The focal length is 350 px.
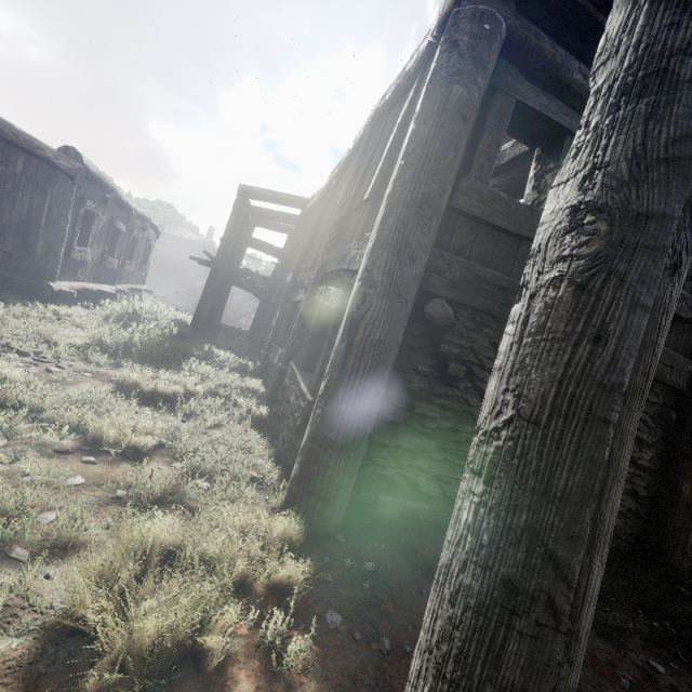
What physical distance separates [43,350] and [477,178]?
5865 mm

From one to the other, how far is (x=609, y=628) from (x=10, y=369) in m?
6.06

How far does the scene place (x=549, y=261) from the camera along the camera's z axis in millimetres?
1129

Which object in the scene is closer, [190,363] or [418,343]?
[418,343]

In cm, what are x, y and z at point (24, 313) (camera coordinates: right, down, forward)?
(-610, -63, 656)

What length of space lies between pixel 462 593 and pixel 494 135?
3.73 meters

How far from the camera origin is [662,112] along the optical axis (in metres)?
1.02

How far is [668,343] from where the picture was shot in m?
4.41

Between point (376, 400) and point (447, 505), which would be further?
point (447, 505)

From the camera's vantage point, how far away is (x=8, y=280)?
7230 millimetres

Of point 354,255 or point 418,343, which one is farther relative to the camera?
point 354,255

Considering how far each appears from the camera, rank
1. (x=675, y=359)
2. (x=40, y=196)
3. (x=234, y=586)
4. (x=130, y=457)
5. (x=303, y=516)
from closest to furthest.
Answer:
(x=234, y=586)
(x=303, y=516)
(x=130, y=457)
(x=675, y=359)
(x=40, y=196)

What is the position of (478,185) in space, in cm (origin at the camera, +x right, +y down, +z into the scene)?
(125, -151, 325)

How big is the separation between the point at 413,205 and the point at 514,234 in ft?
4.06

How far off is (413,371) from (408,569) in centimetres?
164

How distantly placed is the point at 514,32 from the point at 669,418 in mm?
4725

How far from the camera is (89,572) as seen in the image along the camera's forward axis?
166 cm

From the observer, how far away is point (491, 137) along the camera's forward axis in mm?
3301

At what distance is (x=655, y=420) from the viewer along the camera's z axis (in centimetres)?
439

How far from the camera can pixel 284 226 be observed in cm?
1619

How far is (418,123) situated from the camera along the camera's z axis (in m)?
3.00

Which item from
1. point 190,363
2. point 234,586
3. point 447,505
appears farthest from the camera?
point 190,363

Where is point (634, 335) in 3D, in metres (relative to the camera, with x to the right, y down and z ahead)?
(0.79, -0.03, 0.94)
